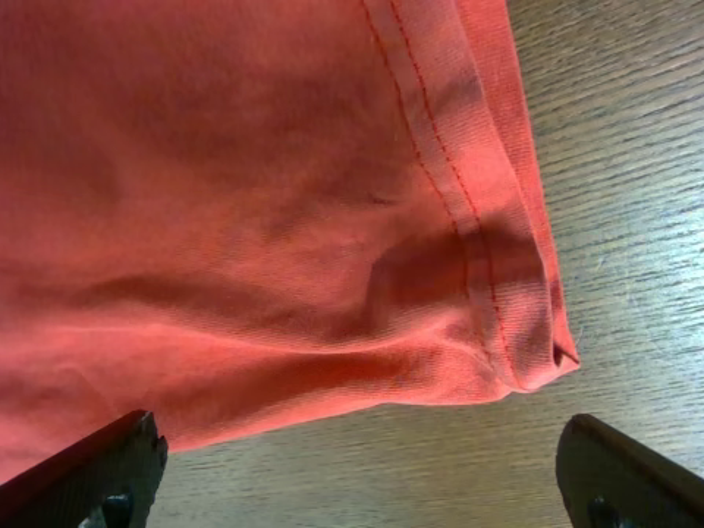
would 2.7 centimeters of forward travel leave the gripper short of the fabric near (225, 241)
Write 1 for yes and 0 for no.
1

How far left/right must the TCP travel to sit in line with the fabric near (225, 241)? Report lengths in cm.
left: 4.0 centimeters

